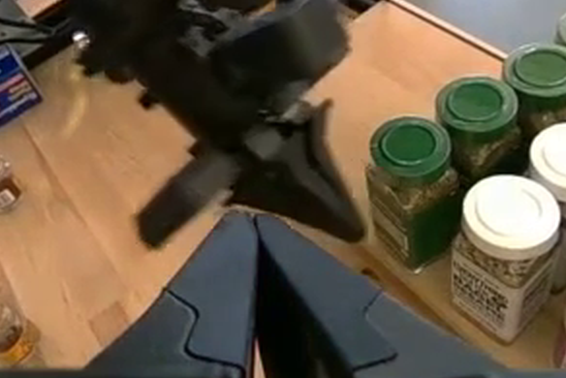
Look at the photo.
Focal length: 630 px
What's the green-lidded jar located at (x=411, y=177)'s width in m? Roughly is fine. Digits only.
0.05
